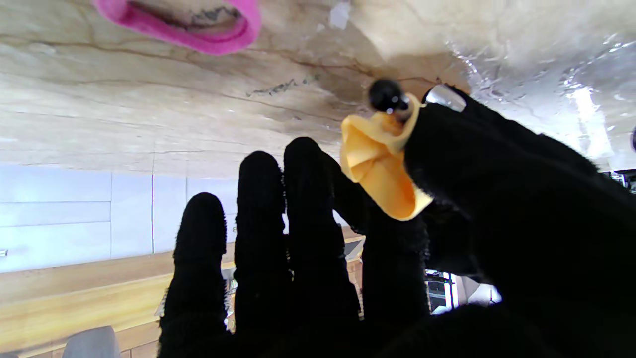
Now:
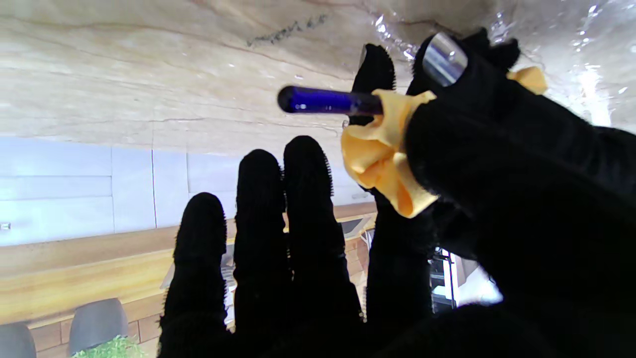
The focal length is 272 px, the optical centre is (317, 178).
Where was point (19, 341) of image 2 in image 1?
out of view
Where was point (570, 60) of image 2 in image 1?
[556, 106]
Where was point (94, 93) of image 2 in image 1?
[98, 131]
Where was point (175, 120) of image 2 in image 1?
[175, 152]
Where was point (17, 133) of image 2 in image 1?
[21, 161]
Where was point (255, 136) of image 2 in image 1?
hidden
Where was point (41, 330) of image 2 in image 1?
out of view
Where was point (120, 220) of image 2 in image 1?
[117, 245]
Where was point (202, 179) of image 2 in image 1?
hidden
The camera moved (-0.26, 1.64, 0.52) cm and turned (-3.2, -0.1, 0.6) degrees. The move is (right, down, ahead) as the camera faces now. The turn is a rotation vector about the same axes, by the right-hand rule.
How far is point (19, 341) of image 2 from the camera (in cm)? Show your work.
In image 1: out of view, so can't triangulate
Depth by eye ≈ 27.6 cm
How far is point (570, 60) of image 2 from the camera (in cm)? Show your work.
In image 1: (556, 106)
Lens distortion: small
Corrected for the turn = (556, 106) rotated by (3.2, 0.1, -0.6) degrees = (560, 87)
Disparity in y = 87 - 60 = 27 px
Pixels from centre = 87 - 178 = -91 px
Depth = (focal length × move down - pixels from centre × move ahead) / disparity = (272 × 1.64 - (-91) × 0.52) / 27 = (446.08 - (-47.32)) / 27 = 493.4 / 27 = 18.3 cm
